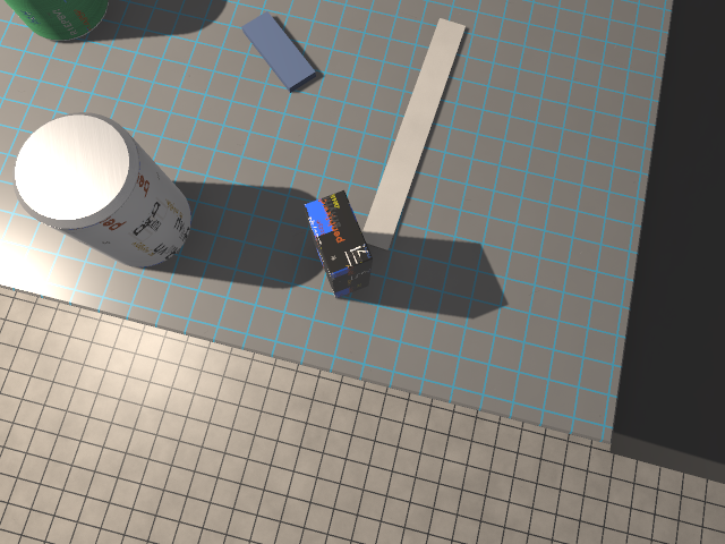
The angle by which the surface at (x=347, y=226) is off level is 0°.
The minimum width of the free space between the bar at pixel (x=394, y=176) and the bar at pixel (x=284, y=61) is 83 millimetres.
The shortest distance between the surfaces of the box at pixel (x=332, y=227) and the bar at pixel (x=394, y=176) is 6 millimetres.
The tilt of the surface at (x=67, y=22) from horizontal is 90°.
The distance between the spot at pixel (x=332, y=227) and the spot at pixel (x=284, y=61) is 195 millimetres.
